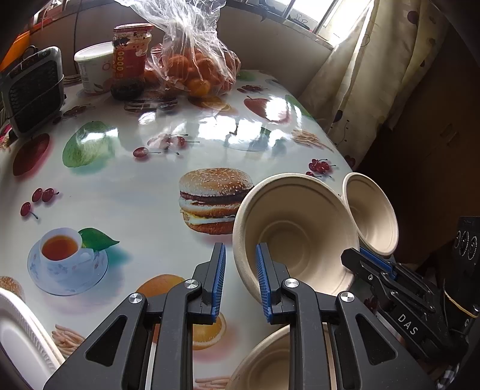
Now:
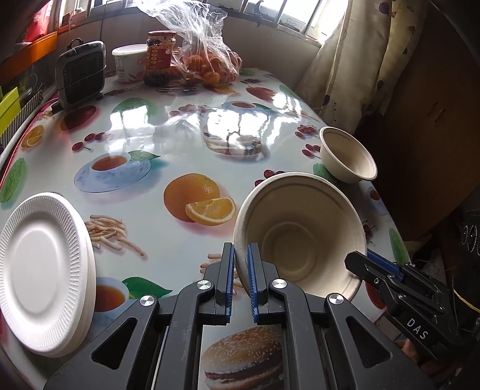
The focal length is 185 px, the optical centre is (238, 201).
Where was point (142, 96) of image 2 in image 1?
[104, 118]
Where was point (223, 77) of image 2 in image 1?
[215, 86]
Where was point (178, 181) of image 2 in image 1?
[147, 288]
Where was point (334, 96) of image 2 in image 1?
[348, 112]
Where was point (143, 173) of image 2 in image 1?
[100, 272]
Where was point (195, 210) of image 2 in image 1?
hidden
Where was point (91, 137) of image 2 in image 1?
[39, 195]
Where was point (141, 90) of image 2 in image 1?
[106, 107]
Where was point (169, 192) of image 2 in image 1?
hidden
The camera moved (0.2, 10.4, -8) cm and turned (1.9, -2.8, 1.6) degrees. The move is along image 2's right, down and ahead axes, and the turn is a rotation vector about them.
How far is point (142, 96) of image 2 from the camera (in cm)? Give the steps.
Match in image 1: (104, 118)
Lens distortion: too large to triangulate
Depth by eye: about 29.7 cm
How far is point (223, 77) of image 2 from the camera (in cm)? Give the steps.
Match in image 1: (215, 86)
Lens distortion: too large to triangulate
Depth by eye: about 37.3 cm
